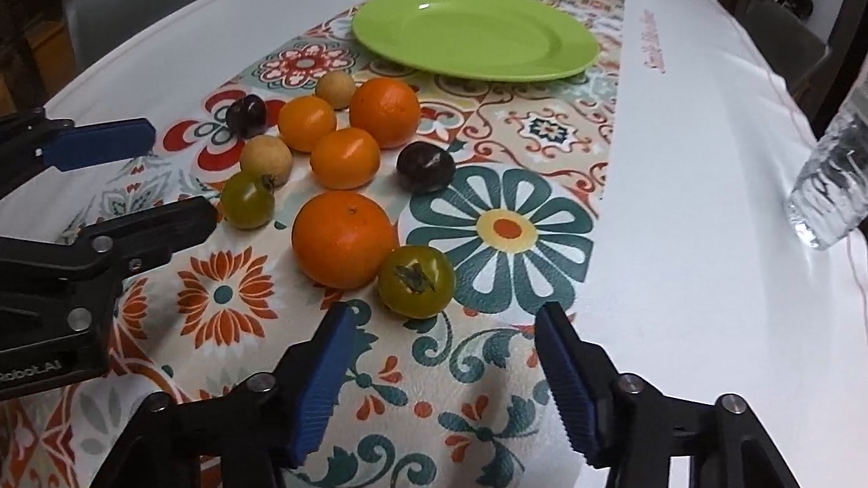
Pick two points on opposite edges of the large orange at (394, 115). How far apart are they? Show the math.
Real size ≈ 3.9 cm
Edges: (357, 89), (416, 131)
Size in the image = √((416 − 357)² + (131 − 89)²) = 72 px
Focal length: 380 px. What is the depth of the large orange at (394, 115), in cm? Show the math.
Distance = focal length × real size / size in the image = 380 × 3.9 / 72 = 20.6 cm
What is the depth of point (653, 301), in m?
0.157
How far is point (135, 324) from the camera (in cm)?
12.6
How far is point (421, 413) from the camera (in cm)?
12.2
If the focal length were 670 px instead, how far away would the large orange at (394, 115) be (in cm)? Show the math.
Distance = focal length × real size / size in the image = 670 × 3.9 / 72 = 36.3 cm
